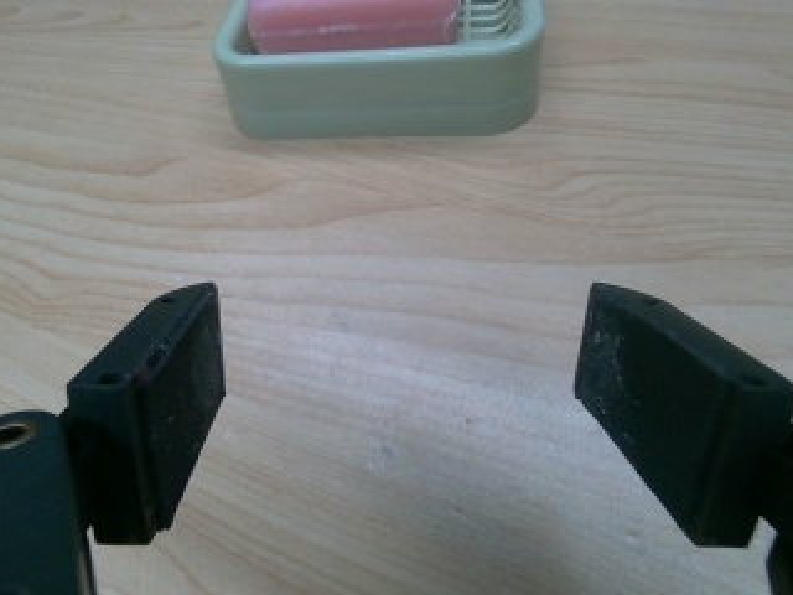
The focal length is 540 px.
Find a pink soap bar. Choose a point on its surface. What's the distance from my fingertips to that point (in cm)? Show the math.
Where the fingertips would meet: at (398, 328), depth ≈ 11.2 cm
Pink soap bar: at (293, 26), depth ≈ 19.4 cm
Ahead = object depth − fingertip depth = 19.4 − 11.2 = 8.2 cm
Right of the fingertips ≈ -3.1 cm
Down from the fingertips ≈ -10.4 cm
Total distance = √(ahead² + right² + down²) = √(8.2² + (-3.1)² + (-10.4)²) = 13.6 cm
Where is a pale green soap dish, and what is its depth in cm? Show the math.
Pixel: (457, 90)
Opposite edges: (219, 69), (538, 69)
Span in the image = 538 − 219 = 319 px
Physical span ≈ 11.5 cm
Depth = focal length × physical span ÷ span in the image = 540 × 11.5 ÷ 319 = 19.5 cm
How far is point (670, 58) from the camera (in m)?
0.21
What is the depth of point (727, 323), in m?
0.15
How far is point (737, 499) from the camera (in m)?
0.07
